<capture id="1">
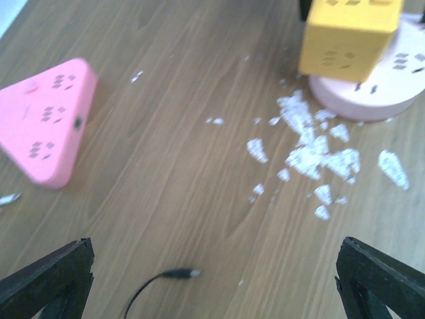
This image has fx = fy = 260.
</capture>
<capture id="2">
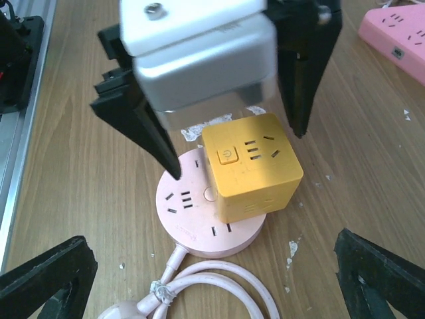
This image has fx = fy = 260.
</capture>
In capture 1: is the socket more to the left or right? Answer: left
